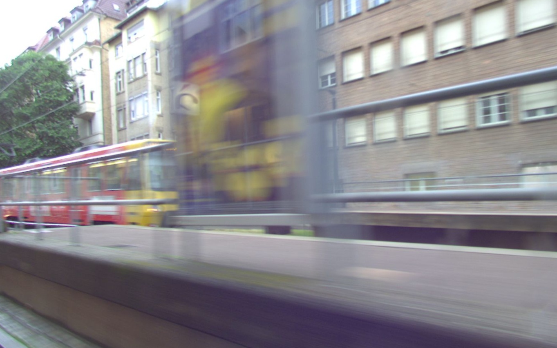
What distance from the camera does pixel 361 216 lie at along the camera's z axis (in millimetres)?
1979

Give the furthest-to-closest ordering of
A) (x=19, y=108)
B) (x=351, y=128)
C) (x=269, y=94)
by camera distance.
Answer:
(x=19, y=108) > (x=269, y=94) > (x=351, y=128)

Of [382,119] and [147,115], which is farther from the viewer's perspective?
[147,115]

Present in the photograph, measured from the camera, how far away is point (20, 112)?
131 feet

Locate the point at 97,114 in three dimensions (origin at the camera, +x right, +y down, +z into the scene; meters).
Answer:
(-18.55, -5.87, 43.55)

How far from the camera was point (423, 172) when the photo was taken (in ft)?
5.86

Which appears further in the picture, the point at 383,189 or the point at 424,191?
the point at 383,189

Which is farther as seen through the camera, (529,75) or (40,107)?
(40,107)

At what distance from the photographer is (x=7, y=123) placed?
40450mm

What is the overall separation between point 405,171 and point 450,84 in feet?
1.33

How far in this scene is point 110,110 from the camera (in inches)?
1748

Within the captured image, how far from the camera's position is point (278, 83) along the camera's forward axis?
210 cm

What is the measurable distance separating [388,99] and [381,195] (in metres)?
0.43

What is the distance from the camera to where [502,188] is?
5.07ft

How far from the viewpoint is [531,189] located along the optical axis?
1.45 meters

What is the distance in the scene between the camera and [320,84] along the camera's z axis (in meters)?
2.23

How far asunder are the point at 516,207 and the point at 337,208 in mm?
760

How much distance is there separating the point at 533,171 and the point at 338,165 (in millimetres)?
814

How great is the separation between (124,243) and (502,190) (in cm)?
428

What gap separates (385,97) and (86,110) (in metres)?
46.6

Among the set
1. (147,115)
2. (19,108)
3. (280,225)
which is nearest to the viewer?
(280,225)

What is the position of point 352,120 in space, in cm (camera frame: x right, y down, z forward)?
(37, -26, 200)

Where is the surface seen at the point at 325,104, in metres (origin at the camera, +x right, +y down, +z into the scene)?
(0.26, -0.36, 2.22)
